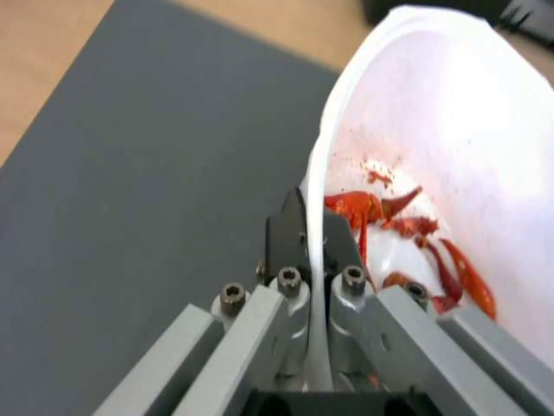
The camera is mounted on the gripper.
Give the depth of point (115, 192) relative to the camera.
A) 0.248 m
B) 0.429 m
A) 0.248 m
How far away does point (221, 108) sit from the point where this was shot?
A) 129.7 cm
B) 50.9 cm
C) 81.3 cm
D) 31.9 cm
D) 31.9 cm
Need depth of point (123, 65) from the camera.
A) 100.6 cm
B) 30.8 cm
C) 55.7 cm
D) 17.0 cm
B) 30.8 cm
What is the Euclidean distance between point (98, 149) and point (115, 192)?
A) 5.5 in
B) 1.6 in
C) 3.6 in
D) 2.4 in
B) 1.6 in
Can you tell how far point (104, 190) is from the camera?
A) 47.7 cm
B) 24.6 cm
B) 24.6 cm
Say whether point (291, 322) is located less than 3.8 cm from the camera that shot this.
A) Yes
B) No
B) No
